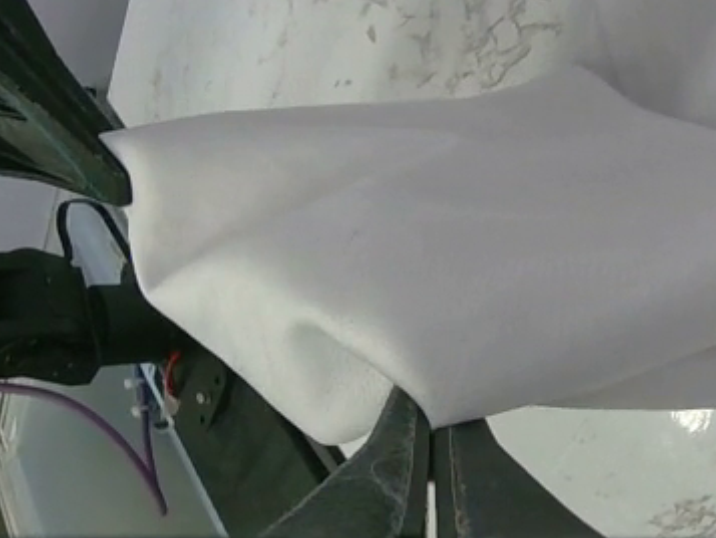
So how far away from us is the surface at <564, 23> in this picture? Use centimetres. Close to 34.2cm.
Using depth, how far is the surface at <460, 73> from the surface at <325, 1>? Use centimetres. Straight line: 13.5cm.
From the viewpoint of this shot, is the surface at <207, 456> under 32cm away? no
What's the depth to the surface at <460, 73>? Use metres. Looks like 0.394m.
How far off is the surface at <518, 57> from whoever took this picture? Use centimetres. Looks like 36.3cm.
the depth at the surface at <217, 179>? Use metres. Roughly 0.223m.
